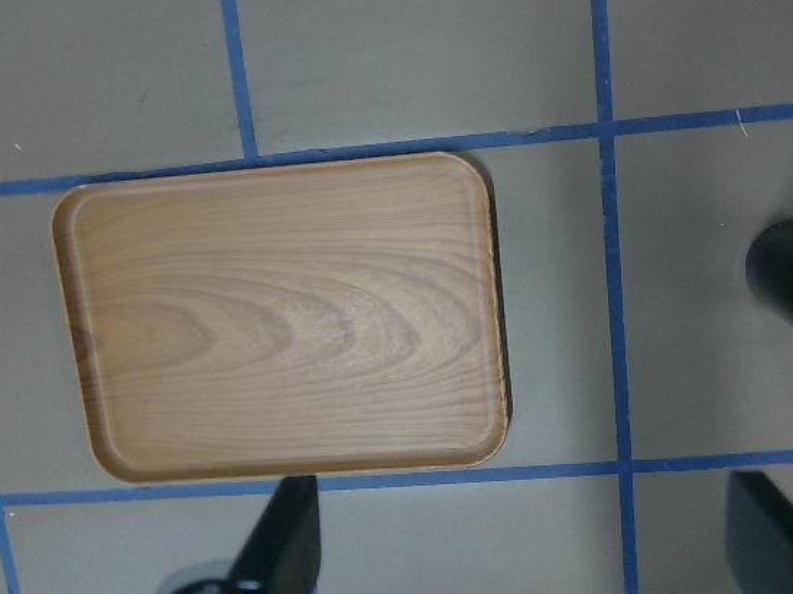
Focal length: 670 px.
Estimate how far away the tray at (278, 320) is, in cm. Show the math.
Real span ≈ 31.4 cm
Opposite edges: (73, 342), (499, 305)
Span in the image = sqrt((499 - 73)^2 + (342 - 305)^2) = 428 px
Distance = focal length * real span / span in the image = 670 * 31.4 / 428 = 49.2 cm
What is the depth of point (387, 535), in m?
0.504
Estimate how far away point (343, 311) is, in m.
0.476
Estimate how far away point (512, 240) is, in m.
0.462
